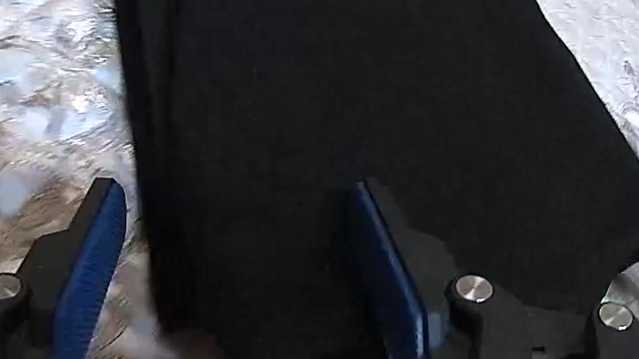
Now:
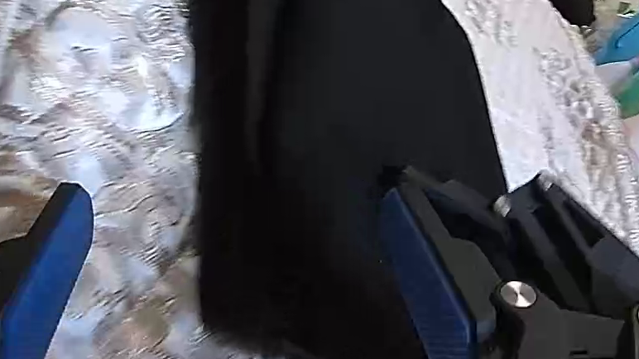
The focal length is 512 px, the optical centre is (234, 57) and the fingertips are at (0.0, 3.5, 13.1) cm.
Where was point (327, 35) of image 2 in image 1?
out of view
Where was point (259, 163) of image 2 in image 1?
[163, 141]
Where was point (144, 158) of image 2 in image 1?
[74, 164]
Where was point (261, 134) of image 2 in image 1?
[164, 111]
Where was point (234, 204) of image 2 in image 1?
[161, 184]
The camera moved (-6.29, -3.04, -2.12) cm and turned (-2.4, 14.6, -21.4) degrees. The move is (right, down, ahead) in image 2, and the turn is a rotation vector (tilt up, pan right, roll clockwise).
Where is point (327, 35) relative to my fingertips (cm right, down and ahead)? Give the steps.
In image 1: out of view, so can't triangulate
Depth by eye ≈ 17.6 cm
Right of the camera = (x - centre x) × depth / focal length = (327 - 234) × 17.6 / 512 = 3.2 cm
Down from the camera = (y - centre y) × depth / focal length = (35 - 57) × 17.6 / 512 = -0.8 cm
From the fingertips = (right, down, depth) - fingertips = (3.2, -0.8, 17.6) - (0.0, 3.5, 13.1) = (3.2, -4.3, 4.5) cm
Between the fingers? no
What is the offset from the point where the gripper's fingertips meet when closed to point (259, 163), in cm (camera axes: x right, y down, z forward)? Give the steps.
In image 1: (163, 141)
Lens distortion: small
With the camera's turn undone = (163, 141) rotated by (2.4, -14.6, 21.4) degrees = (1, 66)
Parallax in x = 1 - 259 = -258 px
Pixels from centre = 1 - 234 = -233 px
Depth = (focal length × move right - pixels from centre × move ahead) / parallax = (512 × (-6.29) - (-233) × (-2.12)) / (-258) = (-3220.48 - 493.96) / (-258) = -3714.44 / (-258) = 14.4 cm
Right of the camera = (x - centre x) × depth / focal length = (259 - 234) × 14.4 / 512 = 0.7 cm
Down from the camera = (y - centre y) × depth / focal length = (163 - 57) × 14.4 / 512 = 3.0 cm
From the fingertips = (right, down, depth) - fingertips = (0.7, 3.0, 14.4) - (0.0, 3.5, 13.1) = (0.7, -0.5, 1.3) cm
Between the fingers? maybe
